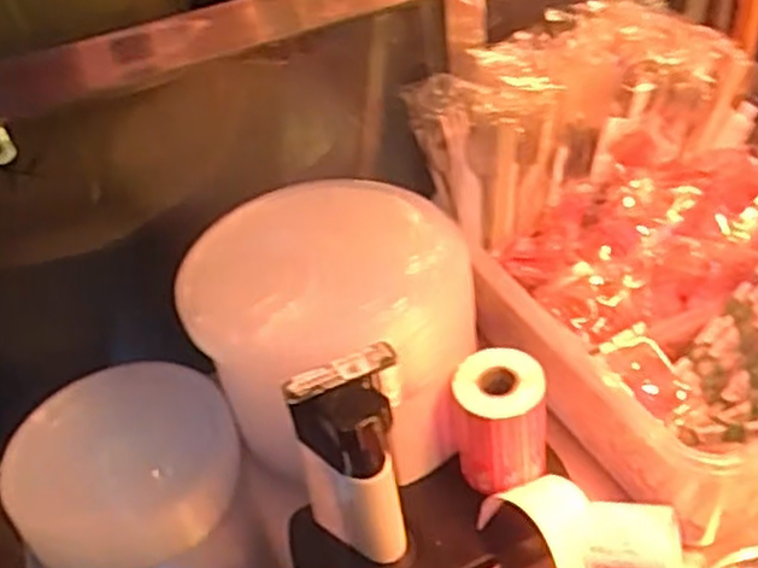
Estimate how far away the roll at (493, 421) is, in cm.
61.5
